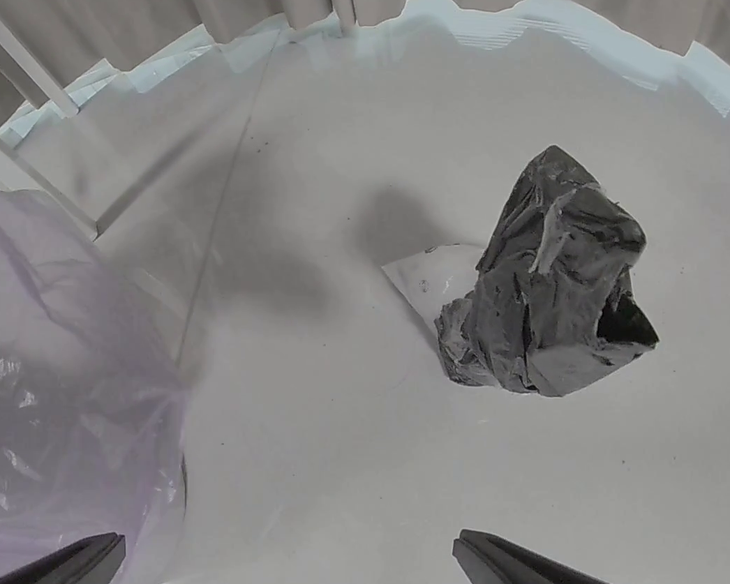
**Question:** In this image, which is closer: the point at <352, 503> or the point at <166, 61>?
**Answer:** The point at <352, 503> is in front.

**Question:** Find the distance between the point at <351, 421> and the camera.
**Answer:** I'd estimate 24.6 cm.

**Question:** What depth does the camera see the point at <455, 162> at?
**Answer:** It's roughly 34.7 cm from the lens.

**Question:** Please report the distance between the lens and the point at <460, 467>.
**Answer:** The point at <460, 467> sits about 22.7 cm away.

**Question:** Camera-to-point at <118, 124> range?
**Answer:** Roughly 46.0 cm.

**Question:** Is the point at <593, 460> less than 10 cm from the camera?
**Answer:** No

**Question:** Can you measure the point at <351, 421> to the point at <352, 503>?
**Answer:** The distance is about 5.8 cm.

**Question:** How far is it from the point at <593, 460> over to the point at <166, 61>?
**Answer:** ~77.8 cm

